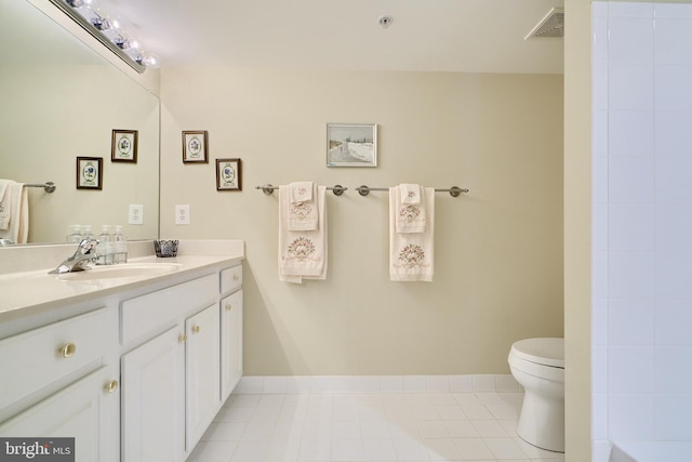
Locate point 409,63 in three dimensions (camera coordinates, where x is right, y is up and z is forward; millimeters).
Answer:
(403, 1069, 1768)

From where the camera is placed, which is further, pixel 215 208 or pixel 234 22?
pixel 215 208

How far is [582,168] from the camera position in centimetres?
100

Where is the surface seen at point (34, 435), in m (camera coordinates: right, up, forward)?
(-0.63, -0.41, 0.56)

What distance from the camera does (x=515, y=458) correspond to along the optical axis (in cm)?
129

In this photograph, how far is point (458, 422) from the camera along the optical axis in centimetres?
153

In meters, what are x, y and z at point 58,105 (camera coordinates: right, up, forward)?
(-1.26, 0.55, 1.21)

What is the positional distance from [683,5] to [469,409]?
2.02m

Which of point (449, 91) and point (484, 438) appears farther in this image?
point (449, 91)

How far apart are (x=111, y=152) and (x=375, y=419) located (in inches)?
81.0

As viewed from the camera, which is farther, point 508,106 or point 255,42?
point 508,106

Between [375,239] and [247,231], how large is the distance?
0.85 m

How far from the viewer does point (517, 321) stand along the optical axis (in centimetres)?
186

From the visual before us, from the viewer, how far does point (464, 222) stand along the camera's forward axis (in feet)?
6.09

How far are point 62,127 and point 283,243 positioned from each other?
45.2 inches

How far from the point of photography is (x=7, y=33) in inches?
40.1

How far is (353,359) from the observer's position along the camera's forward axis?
1824mm

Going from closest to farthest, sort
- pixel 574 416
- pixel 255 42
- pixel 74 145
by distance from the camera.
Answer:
pixel 574 416
pixel 74 145
pixel 255 42

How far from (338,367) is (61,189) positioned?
5.67 feet

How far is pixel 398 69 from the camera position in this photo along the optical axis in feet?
6.00

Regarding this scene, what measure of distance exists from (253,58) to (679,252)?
2.23 metres

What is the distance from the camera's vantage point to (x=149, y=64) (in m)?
1.58

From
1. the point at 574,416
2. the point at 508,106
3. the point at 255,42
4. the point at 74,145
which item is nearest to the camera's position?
the point at 574,416
